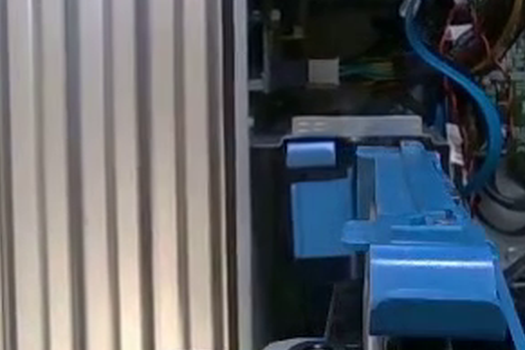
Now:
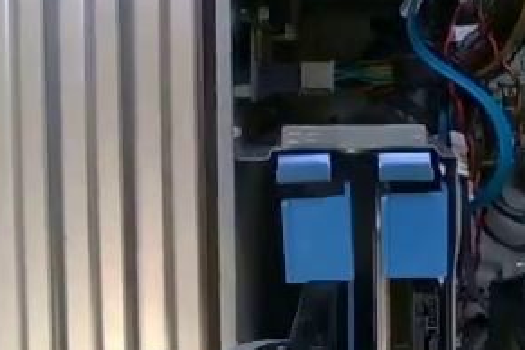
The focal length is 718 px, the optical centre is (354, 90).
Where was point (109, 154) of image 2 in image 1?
[126, 145]
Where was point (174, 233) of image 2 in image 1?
[187, 220]
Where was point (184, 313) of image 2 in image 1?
[197, 294]
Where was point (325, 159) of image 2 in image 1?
[330, 147]
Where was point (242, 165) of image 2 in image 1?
[256, 151]
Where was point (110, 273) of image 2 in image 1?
[127, 257]
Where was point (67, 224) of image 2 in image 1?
[87, 211]
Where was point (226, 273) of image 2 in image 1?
[243, 248]
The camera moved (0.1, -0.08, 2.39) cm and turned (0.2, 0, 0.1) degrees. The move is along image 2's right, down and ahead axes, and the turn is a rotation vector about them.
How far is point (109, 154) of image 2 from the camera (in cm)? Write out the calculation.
In image 1: (126, 145)
Lens distortion: small
Corrected for the turn = (126, 145) rotated by (-0.2, 0, -0.1) degrees = (126, 148)
Disparity in x = 126 - 109 = 17 px
Pixels from centre = 126 - 354 = -228 px
Depth = (focal length * move right - pixels from centre * move ahead) / disparity = (718 * 0.1 - (-228) * 2.39) / 17 = (71.8 - (-544.92)) / 17 = 616.72 / 17 = 36.3 cm
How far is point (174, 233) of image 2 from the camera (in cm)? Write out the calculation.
In image 1: (187, 220)
Lens distortion: small
Corrected for the turn = (187, 220) rotated by (-0.2, 0, -0.1) degrees = (187, 223)
Disparity in x = 187 - 174 = 13 px
Pixels from centre = 187 - 354 = -167 px
Depth = (focal length * move right - pixels from centre * move ahead) / disparity = (718 * 0.1 - (-167) * 2.39) / 13 = (71.8 - (-399.13)) / 13 = 470.93 / 13 = 36.2 cm
